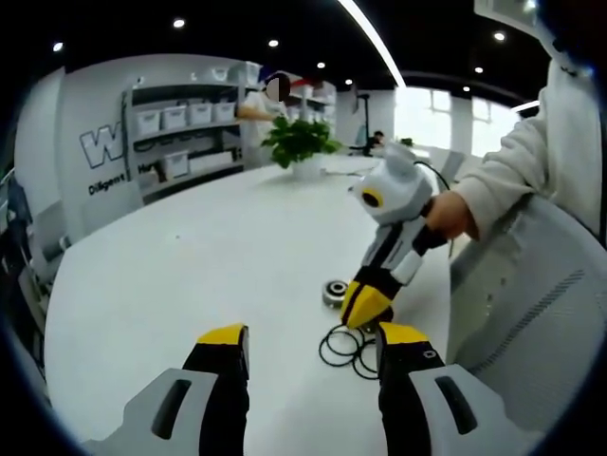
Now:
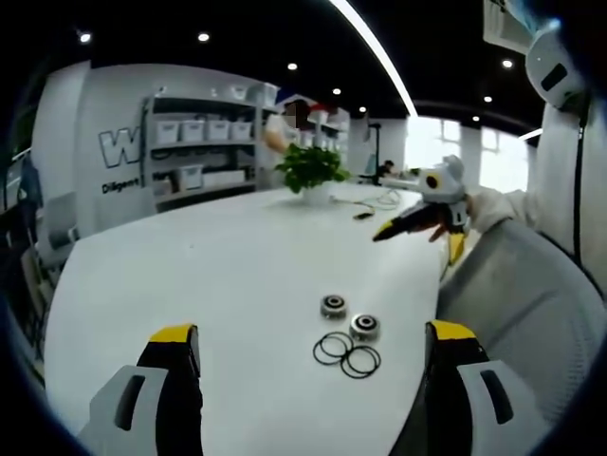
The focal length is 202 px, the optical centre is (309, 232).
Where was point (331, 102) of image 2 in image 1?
[316, 76]
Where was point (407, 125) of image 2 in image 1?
[395, 96]
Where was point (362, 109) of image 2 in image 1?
[348, 82]
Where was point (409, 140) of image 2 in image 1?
[398, 110]
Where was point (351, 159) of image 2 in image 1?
[339, 131]
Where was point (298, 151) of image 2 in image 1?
[284, 125]
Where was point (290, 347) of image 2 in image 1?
[292, 347]
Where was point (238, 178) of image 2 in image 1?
[225, 159]
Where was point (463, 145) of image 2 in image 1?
[453, 115]
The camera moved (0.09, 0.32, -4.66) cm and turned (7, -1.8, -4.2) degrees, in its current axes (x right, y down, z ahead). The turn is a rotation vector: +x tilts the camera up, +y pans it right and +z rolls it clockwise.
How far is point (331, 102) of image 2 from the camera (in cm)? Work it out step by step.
In image 1: (316, 76)
Lens distortion: too large to triangulate
Estimated depth ~ 423.9 cm
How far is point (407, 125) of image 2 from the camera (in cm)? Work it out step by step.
In image 1: (395, 96)
Lens distortion: too large to triangulate
Estimated depth ~ 440.5 cm
